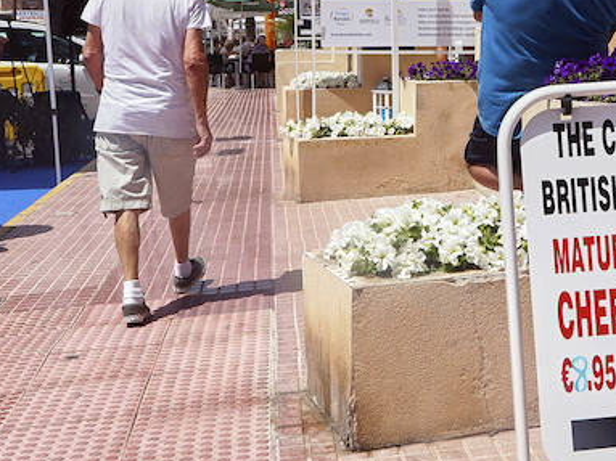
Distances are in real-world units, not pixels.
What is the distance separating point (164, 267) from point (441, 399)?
3.45 m

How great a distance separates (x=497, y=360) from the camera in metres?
3.74

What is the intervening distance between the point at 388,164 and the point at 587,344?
5787 millimetres

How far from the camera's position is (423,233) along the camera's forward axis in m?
3.85

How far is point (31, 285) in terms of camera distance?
6.74 meters

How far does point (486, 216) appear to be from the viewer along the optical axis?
3949 mm

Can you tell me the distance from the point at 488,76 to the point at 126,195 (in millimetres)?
2227

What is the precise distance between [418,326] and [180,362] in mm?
1637

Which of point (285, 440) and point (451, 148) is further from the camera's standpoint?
point (451, 148)

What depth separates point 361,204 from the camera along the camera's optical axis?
8.49 meters

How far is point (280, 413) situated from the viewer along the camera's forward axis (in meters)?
4.20

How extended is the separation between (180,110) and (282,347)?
142cm

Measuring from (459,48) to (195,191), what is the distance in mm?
2741

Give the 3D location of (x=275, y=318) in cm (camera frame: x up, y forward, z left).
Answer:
(-44, 556, 15)

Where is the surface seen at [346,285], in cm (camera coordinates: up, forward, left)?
(-18, 366, -13)

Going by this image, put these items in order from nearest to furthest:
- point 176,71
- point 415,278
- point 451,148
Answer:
point 415,278 < point 176,71 < point 451,148

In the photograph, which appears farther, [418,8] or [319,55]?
[319,55]

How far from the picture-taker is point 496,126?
161 inches

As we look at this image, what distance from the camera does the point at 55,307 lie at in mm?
6148

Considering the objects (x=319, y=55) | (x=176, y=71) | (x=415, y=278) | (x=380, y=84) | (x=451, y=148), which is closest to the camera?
(x=415, y=278)

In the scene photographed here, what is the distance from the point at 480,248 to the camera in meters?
3.76

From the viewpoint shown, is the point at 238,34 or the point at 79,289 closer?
the point at 79,289

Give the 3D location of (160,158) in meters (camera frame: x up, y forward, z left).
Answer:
(0.37, 5.70, 0.75)
